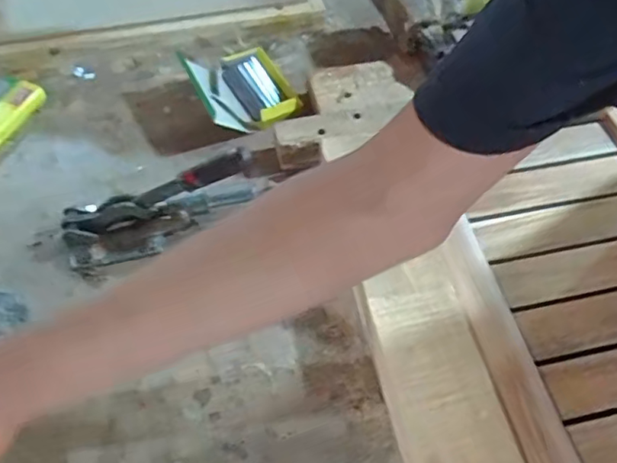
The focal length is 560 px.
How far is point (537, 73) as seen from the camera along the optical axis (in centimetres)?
25.0

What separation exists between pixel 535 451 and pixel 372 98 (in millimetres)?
400

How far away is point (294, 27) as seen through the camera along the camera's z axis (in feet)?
2.498

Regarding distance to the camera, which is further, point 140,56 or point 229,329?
point 140,56

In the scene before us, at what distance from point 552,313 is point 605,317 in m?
0.047

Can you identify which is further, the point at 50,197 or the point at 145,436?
the point at 50,197

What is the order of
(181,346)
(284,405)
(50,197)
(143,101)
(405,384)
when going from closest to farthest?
(181,346) → (405,384) → (284,405) → (50,197) → (143,101)

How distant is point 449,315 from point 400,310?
4.2 cm

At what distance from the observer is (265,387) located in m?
0.496

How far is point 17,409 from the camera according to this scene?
324 mm

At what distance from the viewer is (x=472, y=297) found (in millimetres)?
491

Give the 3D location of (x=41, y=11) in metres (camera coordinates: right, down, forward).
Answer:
(-0.418, -0.344, 0.892)

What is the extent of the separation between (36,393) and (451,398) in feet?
0.949

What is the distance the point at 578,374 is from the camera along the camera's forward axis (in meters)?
0.470

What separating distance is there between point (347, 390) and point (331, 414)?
0.082 ft

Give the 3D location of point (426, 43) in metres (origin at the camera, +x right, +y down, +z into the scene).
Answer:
(0.140, -0.222, 0.658)

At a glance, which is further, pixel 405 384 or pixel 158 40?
pixel 158 40

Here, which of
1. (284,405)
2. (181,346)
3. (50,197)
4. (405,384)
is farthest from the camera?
(50,197)

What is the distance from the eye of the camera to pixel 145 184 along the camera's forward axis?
63.6 cm

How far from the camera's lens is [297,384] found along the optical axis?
496 mm

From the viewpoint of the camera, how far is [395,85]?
650mm

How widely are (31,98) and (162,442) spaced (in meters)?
0.441

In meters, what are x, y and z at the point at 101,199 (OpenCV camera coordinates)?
(-0.225, -0.035, 0.620)
